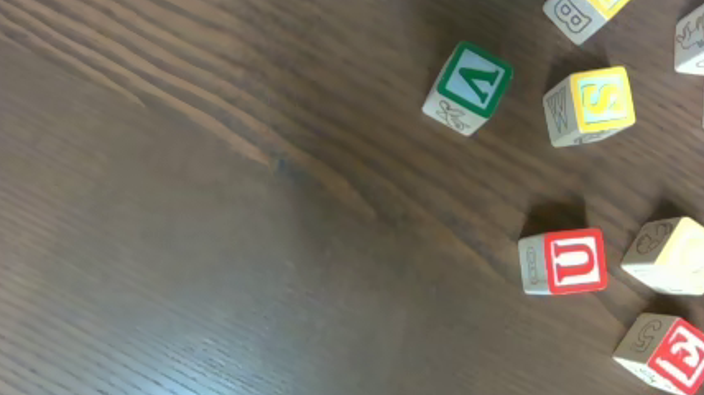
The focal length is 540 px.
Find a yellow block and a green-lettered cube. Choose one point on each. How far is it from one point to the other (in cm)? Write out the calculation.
Yellow block: pixel (601, 88), depth ≈ 26.3 cm
Green-lettered cube: pixel (476, 74), depth ≈ 26.0 cm
Offset across the image ≈ 6.3 cm
Depth offset = 26.3 - 26.0 = 0.3 cm
Total distance = √(offset across the image² + depth offset²) = √(6.3² + 0.3²) = 6.3 cm
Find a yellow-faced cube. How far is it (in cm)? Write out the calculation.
Pixel: (676, 252)
Edge pixels: (655, 288), (696, 223)
Apparent span = √((696 - 655)² + (288 - 223)²) = 77 px
Real span ≈ 3.8 cm
Depth = focal length · real span / apparent span = 540 · 3.8 / 77 = 26.6 cm
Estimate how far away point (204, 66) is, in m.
0.28
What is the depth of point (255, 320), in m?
0.28
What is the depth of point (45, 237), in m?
0.28
